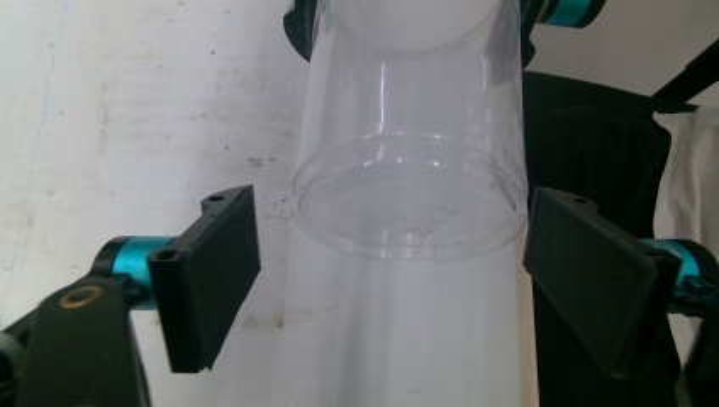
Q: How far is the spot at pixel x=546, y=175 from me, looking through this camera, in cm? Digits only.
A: 36.1
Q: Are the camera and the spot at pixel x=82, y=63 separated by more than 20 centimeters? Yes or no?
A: Yes
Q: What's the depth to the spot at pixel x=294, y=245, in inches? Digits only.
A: 8.8
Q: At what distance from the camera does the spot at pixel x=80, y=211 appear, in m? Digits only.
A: 0.221
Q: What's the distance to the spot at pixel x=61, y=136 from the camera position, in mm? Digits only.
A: 230
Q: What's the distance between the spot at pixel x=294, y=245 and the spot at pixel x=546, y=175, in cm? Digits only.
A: 26.8
